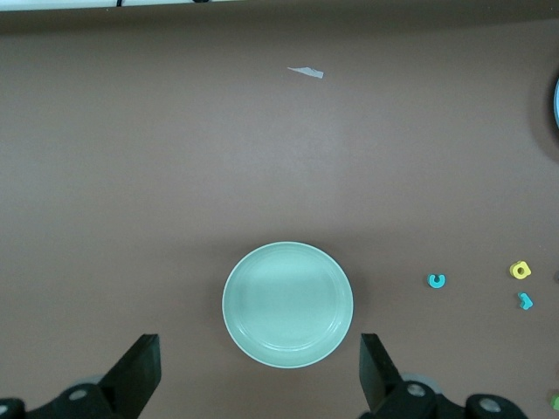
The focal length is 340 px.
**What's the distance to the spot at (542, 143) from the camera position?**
50.8 cm

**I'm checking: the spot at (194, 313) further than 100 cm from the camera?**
no

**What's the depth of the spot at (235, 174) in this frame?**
52.1 cm

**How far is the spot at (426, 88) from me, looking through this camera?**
50.5 cm

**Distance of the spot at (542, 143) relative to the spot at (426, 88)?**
19.6 cm

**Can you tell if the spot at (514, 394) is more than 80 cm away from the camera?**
no

